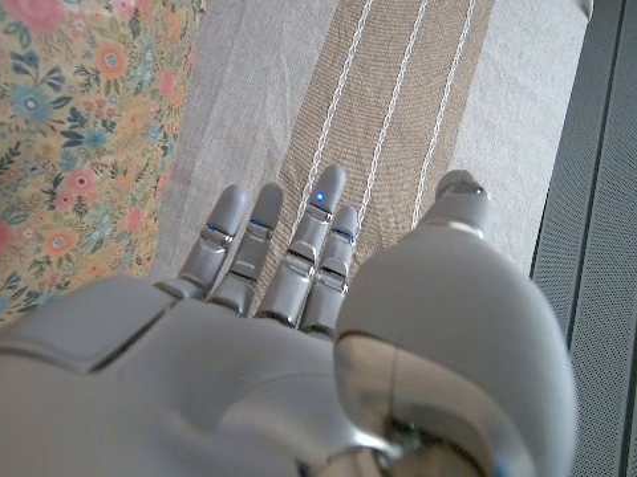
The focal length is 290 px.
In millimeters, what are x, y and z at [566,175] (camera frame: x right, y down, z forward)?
(1133, -265, 1382)

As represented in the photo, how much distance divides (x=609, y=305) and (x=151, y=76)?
1.53 metres

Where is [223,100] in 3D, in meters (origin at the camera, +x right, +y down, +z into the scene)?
(-0.156, -0.210, 0.489)

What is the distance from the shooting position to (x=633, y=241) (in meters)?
1.12

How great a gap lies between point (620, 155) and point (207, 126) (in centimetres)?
166.0

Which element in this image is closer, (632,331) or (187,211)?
(187,211)

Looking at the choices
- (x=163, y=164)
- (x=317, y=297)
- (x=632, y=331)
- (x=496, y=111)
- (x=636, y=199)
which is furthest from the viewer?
(x=636, y=199)

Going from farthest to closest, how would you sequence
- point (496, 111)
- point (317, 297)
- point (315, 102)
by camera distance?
point (496, 111) → point (315, 102) → point (317, 297)

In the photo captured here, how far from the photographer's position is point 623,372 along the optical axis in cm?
99.6

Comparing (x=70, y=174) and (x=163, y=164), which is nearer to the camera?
(x=70, y=174)

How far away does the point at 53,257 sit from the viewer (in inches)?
8.16

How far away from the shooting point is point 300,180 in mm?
519

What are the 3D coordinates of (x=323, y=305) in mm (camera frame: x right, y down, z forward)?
(2, 27, 125)

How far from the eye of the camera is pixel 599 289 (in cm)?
115.3

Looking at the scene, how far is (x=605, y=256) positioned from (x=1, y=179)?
5.452 ft

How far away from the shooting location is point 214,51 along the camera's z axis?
49.1 cm

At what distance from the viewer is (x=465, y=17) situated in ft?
2.18

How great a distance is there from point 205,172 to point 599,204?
1588mm

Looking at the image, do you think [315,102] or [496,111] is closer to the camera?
[315,102]

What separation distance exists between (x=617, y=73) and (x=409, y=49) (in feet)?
4.91

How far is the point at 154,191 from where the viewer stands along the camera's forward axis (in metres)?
0.31

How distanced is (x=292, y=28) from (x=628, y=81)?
168.3 centimetres

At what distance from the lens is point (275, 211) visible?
139 millimetres
